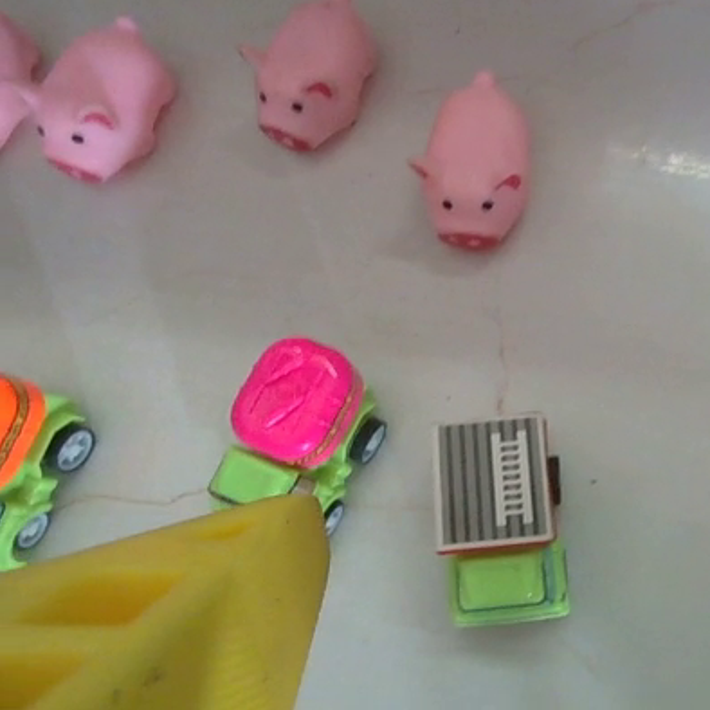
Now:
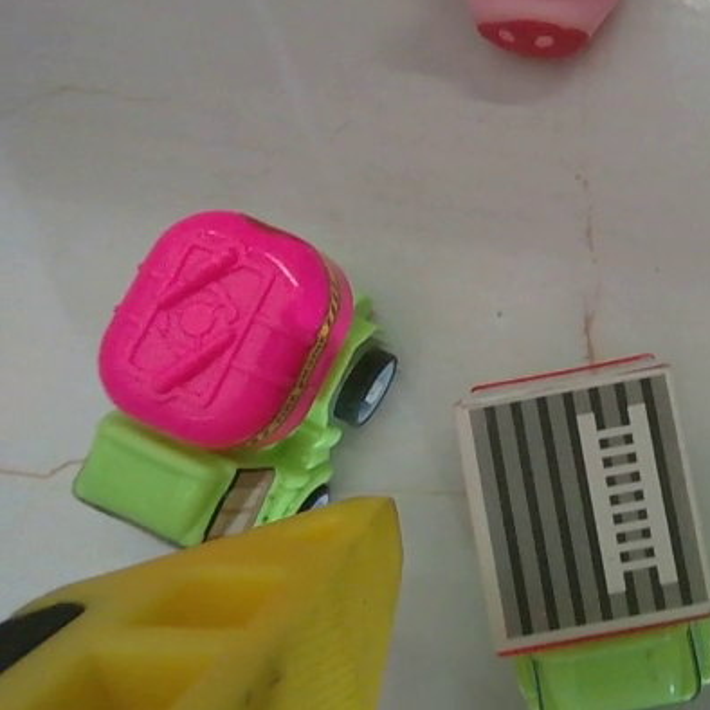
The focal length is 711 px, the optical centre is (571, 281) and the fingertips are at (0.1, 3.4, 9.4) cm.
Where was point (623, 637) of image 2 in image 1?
[502, 551]
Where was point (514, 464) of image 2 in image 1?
[457, 456]
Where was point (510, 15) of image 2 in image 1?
[454, 230]
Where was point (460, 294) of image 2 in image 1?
[424, 386]
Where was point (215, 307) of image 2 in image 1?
[294, 385]
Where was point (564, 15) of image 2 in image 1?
[483, 230]
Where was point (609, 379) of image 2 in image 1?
[509, 417]
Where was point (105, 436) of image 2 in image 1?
[231, 456]
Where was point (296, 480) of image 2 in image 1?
[326, 491]
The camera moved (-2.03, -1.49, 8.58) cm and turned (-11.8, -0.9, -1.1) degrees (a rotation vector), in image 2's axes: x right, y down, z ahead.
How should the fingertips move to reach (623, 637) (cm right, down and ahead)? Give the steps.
Match in image 1: (502, 551)
Lens distortion: small
Without the rotation = (502, 551) rotated by (11.8, 0.9, 1.1) degrees = (513, 392)
Parallax in y = 392 - 637 = -245 px
Pixels from centre = 392 - 281 = 111 px
Depth = (focal length × move down - pixels from centre × move ahead) / parallax = (711 × (-1.49) - 111 × 8.58) / (-245) = (-1059.39 - 952.38) / (-245) = -2011.77 / (-245) = 8.2 cm
Right of the camera = (x - centre x) × depth / focal length = (623 - 571) × 8.2 / 711 = 0.6 cm
Down from the camera = (y - centre y) × depth / focal length = (637 - 281) × 8.2 / 711 = 4.1 cm
From the fingertips = (right, down, depth) - fingertips = (0.6, 4.1, 8.2) - (0.1, 3.4, 9.4) = (0.5, 0.7, -1.2) cm
Would the fingertips close on that exact spot? yes
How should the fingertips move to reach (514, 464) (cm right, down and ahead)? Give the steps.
Match in image 1: (457, 456)
Lens distortion: small
Without the rotation = (457, 456) rotated by (11.8, 0.9, 1.1) degrees = (470, 304)
Parallax in y = 304 - 464 = -160 px
Pixels from centre = 304 - 281 = 23 px
Depth = (focal length × move down - pixels from centre × move ahead) / parallax = (711 × (-1.49) - 23 × 8.58) / (-160) = (-1059.39 - 197.34) / (-160) = -1256.73 / (-160) = 7.9 cm
Right of the camera = (x - centre x) × depth / focal length = (514 - 571) × 7.9 / 711 = -0.6 cm
Down from the camera = (y - centre y) × depth / focal length = (464 - 281) × 7.9 / 711 = 2.0 cm
From the fingertips = (right, down, depth) - fingertips = (-0.6, 2.0, 7.9) - (0.1, 3.4, 9.4) = (-0.7, -1.4, -1.5) cm
Would the fingertips close on that exact spot? no
